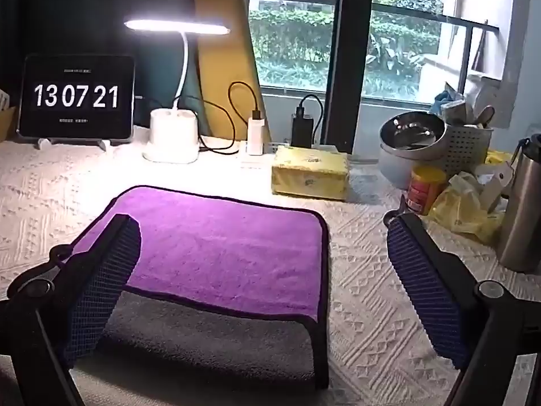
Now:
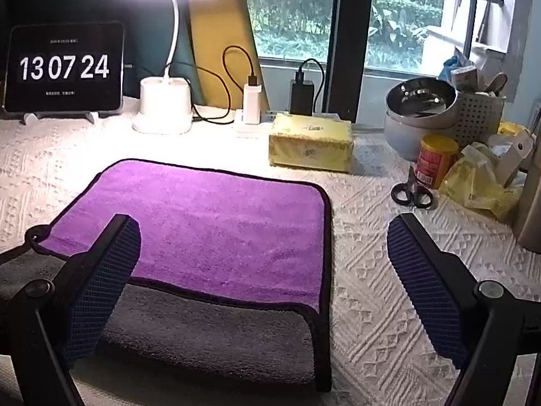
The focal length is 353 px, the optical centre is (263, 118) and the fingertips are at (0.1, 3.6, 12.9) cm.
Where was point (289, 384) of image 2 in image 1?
[292, 380]
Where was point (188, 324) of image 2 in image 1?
[203, 332]
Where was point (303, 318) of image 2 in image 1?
[304, 327]
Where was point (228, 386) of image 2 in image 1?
[239, 384]
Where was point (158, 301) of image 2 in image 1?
[176, 313]
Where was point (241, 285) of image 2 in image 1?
[248, 299]
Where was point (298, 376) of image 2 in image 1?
[300, 373]
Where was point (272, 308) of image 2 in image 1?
[276, 319]
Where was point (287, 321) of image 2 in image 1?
[290, 329]
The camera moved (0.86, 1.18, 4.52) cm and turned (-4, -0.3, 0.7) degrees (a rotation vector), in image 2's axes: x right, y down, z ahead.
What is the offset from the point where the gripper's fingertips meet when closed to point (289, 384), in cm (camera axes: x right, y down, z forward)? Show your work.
Same point in image 1: (292, 380)
Lens distortion: too large to triangulate
Depth by eye ≈ 18.0 cm
Right of the camera ≈ 1.6 cm
Down from the camera ≈ 17.1 cm
Offset = (right, down, depth) − fingertips = (1.6, 17.1, 18.0) − (0.1, 3.6, 12.9) = (1.5, 13.5, 5.1) cm
Between the fingers? no
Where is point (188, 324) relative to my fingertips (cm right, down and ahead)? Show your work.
Same point in image 1: (203, 332)
Lens distortion: too large to triangulate
Depth by eye ≈ 23.6 cm
Right of the camera ≈ -5.9 cm
Down from the camera ≈ 15.9 cm
Offset = (right, down, depth) − fingertips = (-5.9, 15.9, 23.6) − (0.1, 3.6, 12.9) = (-6.0, 12.3, 10.7) cm
Between the fingers? no
